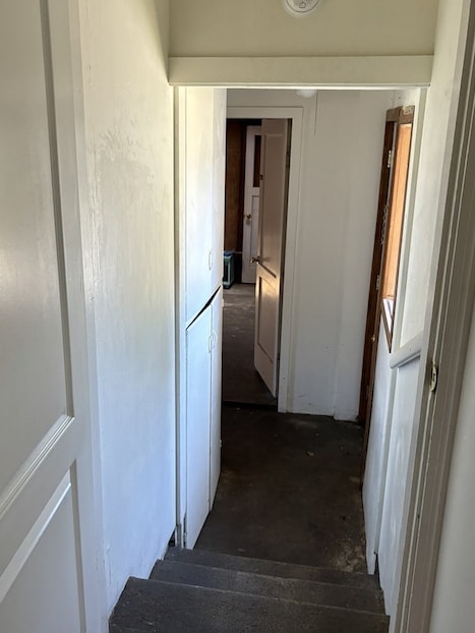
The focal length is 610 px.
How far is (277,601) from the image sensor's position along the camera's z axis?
6.93 ft

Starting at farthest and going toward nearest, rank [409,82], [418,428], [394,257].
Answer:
[394,257] > [409,82] > [418,428]

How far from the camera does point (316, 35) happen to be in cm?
208

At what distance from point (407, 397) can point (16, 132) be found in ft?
5.51

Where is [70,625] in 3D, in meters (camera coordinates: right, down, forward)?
(-0.38, 0.71, 1.37)

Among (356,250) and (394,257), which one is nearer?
(394,257)

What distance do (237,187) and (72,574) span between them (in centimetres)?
767

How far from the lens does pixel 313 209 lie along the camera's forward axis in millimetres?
4352

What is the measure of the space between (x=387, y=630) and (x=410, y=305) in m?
1.13

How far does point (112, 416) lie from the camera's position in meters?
1.77

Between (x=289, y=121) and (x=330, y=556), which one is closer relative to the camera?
(x=330, y=556)

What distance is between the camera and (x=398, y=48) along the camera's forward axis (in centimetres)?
208

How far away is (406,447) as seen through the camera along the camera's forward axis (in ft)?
6.99

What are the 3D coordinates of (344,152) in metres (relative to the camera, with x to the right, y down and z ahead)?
(0.72, -1.11, 4.23)

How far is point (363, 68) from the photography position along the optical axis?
2073 mm

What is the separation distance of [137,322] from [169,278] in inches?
16.9

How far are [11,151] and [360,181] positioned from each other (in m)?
3.49

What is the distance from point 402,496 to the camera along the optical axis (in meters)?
2.08

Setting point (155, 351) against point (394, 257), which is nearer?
point (155, 351)

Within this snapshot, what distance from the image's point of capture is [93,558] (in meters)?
1.52

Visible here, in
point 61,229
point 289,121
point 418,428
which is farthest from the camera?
point 289,121

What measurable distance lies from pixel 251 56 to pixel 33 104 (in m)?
1.25

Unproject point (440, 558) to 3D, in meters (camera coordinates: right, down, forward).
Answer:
(0.46, 0.54, 1.39)
